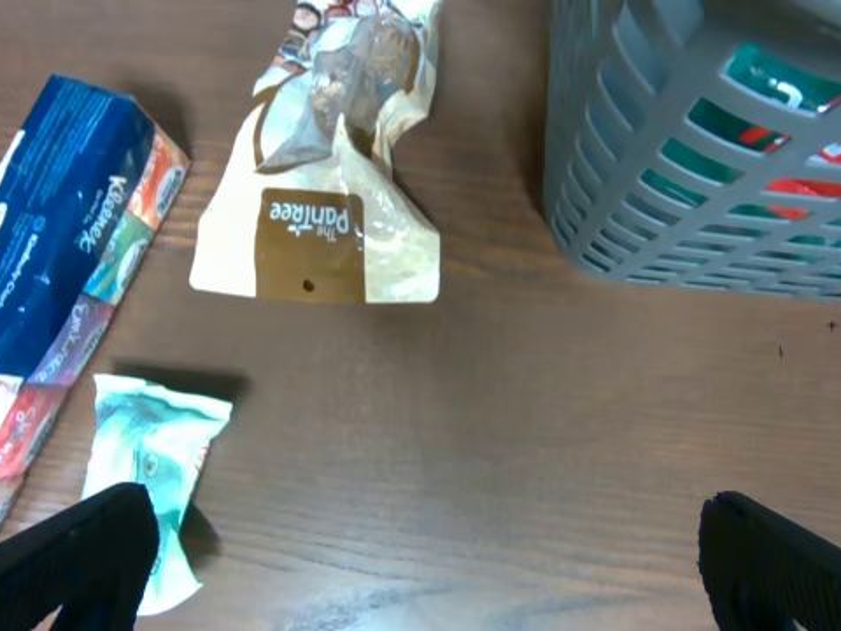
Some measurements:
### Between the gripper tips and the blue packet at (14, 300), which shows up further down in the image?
The gripper tips

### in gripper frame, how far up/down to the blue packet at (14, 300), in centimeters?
4.5 centimeters down

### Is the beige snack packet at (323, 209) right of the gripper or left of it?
Left

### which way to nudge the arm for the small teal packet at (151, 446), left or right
Left

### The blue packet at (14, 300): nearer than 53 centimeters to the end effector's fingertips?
Yep

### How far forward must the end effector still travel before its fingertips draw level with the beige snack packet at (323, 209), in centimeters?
24.9 centimeters

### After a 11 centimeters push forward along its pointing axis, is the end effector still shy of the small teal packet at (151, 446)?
Yep

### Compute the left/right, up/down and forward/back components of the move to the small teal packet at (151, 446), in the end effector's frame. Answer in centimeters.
14.2 centimeters to the left, 11.6 centimeters down, 16.1 centimeters forward

